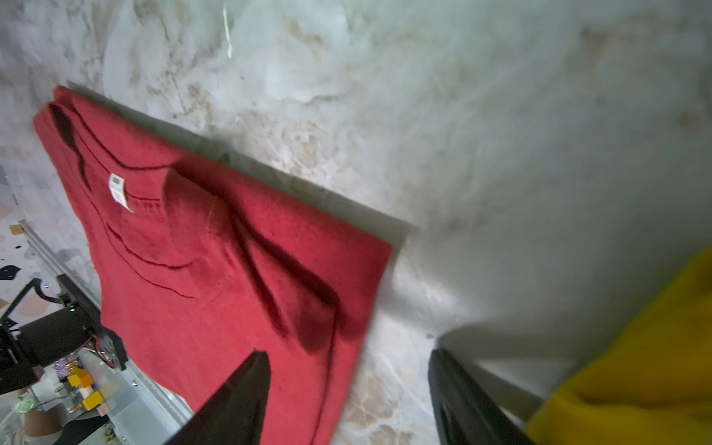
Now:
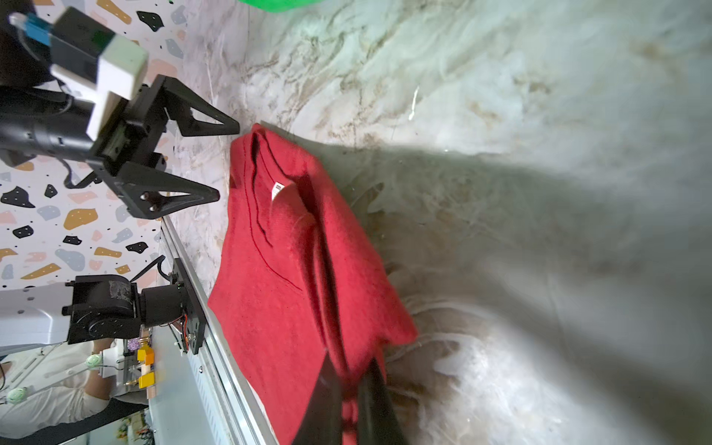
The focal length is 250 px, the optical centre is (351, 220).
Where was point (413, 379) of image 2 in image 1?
hidden
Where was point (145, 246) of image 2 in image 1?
[15, 269]
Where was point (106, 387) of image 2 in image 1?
[52, 420]
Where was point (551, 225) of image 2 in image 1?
[401, 183]
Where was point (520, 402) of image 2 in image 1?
[402, 366]
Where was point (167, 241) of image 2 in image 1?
[42, 256]
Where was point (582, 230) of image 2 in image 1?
[430, 185]
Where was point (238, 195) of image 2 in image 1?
[77, 194]
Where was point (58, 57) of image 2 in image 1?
moved
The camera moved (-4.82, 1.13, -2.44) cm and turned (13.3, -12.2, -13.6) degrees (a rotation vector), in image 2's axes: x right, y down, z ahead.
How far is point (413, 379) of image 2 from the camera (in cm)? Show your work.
Match in image 1: hidden, so can't triangulate
Depth by eye ≈ 14.2 cm
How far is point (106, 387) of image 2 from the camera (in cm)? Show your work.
Match in image 1: (52, 420)
Lens distortion: small, but non-square pixels can throw off triangulation
Depth by eye ≈ 104.1 cm
